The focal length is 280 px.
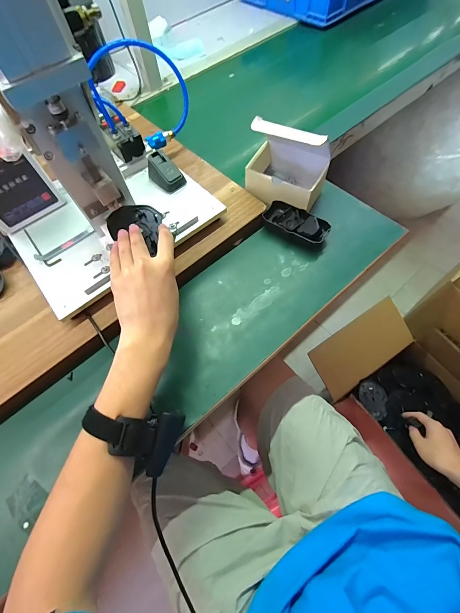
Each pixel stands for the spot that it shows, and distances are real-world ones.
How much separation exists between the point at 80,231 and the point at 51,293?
0.113 m

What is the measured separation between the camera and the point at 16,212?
0.456 metres

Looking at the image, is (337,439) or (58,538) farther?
(337,439)

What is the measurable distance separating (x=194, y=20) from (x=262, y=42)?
0.744 feet

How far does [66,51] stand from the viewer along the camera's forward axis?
22.9 centimetres

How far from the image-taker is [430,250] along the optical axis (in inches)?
58.19

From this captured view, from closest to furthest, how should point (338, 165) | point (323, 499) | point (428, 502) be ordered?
1. point (323, 499)
2. point (428, 502)
3. point (338, 165)

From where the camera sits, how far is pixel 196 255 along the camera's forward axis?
468 mm

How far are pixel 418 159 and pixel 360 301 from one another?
21.00 inches

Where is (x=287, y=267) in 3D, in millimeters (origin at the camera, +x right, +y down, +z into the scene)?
(94, -65, 467)

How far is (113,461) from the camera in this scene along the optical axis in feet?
0.904

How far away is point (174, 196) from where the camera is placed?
481 millimetres

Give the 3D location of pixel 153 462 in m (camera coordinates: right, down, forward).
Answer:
(-0.084, 0.172, 0.314)

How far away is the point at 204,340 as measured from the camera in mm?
423

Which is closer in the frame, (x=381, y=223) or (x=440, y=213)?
(x=381, y=223)

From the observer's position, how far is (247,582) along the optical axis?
403mm

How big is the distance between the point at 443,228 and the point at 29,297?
5.636ft

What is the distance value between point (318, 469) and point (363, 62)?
4.003ft

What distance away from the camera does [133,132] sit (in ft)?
1.580

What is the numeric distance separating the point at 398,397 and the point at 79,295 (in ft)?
2.942

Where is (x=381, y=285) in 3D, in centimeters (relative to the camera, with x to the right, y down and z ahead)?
(64.2, -8.8, 120.4)

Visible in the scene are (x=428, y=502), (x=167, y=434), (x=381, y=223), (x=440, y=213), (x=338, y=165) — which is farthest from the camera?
(x=440, y=213)
